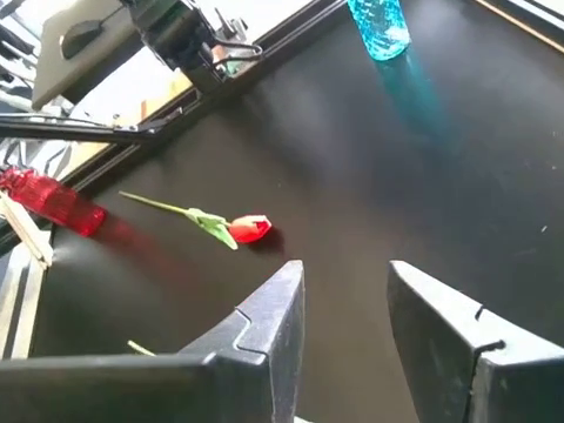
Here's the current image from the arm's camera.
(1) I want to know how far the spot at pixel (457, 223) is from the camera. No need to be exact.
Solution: Its depth is about 32 centimeters.
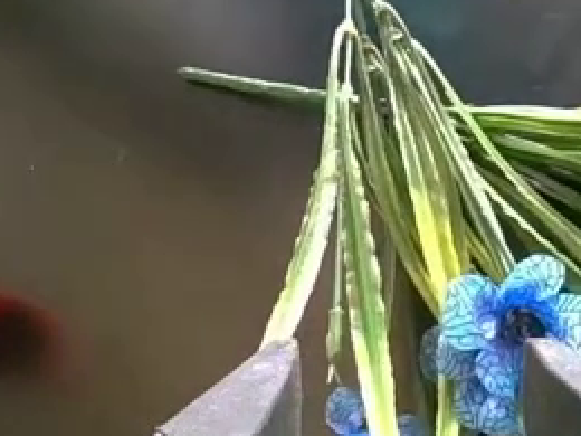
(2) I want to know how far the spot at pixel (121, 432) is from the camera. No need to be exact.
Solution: Its depth is about 24 centimeters.
